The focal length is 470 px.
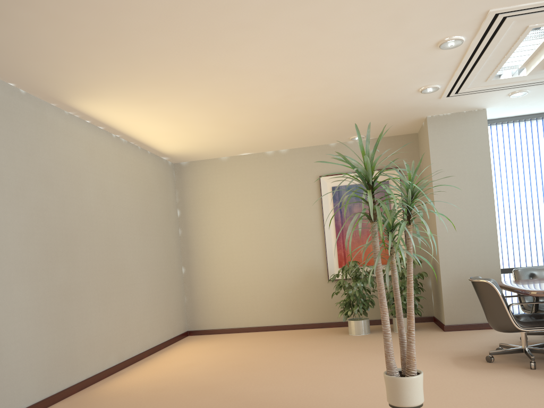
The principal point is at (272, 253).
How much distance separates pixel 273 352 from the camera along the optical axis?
6.14m

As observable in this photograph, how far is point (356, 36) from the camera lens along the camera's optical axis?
3.96 m

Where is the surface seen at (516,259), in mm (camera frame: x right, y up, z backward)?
(3717, -86, -7118)

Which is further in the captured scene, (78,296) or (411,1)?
(78,296)

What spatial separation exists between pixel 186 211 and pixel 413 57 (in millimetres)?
4826

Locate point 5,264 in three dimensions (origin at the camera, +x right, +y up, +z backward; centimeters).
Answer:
(-232, -10, -409)

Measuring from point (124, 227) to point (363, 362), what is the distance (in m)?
3.54

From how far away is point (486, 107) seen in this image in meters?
6.42

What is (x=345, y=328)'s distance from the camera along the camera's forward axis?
7.57 meters

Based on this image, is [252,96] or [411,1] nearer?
[411,1]

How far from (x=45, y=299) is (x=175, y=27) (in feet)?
9.21

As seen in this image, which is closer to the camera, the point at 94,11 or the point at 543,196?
the point at 94,11

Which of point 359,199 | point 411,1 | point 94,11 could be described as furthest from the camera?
point 359,199

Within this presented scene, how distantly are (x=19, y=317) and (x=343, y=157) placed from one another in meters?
3.22

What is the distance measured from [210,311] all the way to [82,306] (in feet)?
10.4

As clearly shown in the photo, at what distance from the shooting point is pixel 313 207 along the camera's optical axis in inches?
308

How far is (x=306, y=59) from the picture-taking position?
4.35 metres

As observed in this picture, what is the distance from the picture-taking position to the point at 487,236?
21.2ft

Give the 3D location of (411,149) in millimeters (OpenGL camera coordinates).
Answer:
(2245, 1679, -7543)

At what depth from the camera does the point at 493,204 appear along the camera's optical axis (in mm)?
6463

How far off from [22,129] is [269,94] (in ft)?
8.29

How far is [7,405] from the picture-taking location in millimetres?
3967

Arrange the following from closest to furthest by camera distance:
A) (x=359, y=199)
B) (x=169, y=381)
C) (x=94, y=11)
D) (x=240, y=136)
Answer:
(x=94, y=11), (x=169, y=381), (x=240, y=136), (x=359, y=199)
